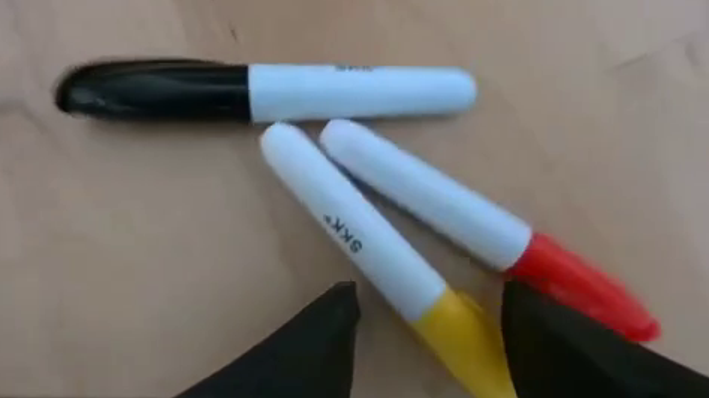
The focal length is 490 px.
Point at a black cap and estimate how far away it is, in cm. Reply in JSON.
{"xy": [157, 92], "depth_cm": 9.7}
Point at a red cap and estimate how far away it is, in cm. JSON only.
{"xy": [578, 285], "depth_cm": 10.6}
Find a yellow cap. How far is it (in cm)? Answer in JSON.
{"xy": [470, 347], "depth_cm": 10.2}
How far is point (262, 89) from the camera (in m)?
0.098
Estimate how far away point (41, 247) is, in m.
0.099
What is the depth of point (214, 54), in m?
0.108
